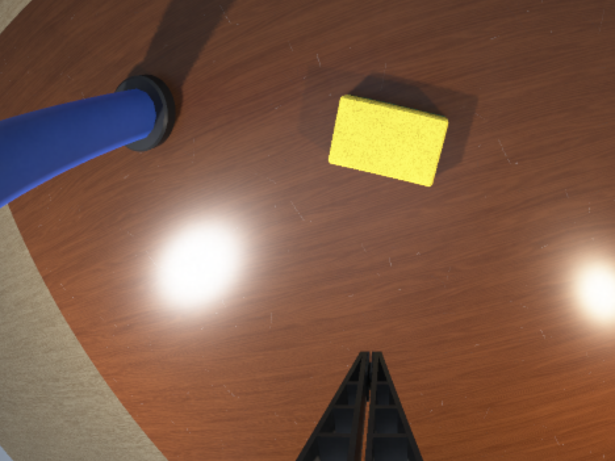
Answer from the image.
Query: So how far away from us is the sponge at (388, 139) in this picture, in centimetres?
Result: Approximately 38.8 cm.
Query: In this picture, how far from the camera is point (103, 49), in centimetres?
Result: Approximately 46.2 cm.
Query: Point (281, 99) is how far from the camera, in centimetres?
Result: Approximately 42.7 cm.
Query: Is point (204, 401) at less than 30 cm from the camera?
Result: No.
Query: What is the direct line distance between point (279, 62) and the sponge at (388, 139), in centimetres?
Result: Approximately 14.1 cm.
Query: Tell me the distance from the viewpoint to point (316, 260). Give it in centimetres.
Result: Approximately 48.8 cm.
